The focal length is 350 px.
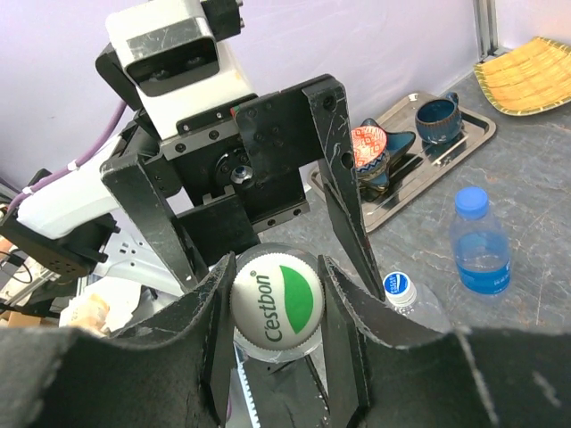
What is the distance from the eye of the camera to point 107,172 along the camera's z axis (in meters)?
0.17

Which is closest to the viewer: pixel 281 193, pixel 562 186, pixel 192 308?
pixel 192 308

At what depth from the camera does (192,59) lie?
16.7 cm

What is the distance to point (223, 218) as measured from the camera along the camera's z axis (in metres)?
0.22

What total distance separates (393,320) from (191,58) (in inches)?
5.82

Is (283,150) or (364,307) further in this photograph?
(283,150)

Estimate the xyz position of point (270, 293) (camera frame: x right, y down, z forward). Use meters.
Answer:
(-0.004, 0.026, 0.114)

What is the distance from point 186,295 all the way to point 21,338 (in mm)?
67

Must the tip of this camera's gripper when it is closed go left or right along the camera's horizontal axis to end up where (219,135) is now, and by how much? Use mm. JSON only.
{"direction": "left", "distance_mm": 35}

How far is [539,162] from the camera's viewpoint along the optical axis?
0.59 metres

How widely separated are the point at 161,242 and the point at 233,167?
2.58 inches

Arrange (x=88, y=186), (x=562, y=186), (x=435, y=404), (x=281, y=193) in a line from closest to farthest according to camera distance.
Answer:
(x=435, y=404)
(x=281, y=193)
(x=88, y=186)
(x=562, y=186)

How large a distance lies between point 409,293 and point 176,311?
0.32m

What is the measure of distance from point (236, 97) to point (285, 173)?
5.3 cm

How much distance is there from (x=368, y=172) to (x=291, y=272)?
2.068 feet

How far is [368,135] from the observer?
0.75 metres

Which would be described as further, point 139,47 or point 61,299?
point 61,299

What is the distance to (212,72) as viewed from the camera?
0.18 metres

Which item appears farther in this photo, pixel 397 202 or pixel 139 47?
pixel 397 202

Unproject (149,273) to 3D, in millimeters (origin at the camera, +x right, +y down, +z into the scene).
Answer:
(-194, 85, 501)

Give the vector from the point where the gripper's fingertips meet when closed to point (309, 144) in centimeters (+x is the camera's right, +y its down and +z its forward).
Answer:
(1.7, -6.3, 6.2)

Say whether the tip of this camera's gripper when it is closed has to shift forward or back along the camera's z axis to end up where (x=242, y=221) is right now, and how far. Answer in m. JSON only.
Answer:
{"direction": "forward", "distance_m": 0.080}

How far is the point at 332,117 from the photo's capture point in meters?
0.19

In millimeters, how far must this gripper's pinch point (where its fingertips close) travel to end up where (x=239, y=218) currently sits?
84

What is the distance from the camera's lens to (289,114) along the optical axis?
19.7 cm

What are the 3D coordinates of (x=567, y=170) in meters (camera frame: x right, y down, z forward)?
(0.458, -0.071, 0.556)

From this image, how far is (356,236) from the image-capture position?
195 millimetres
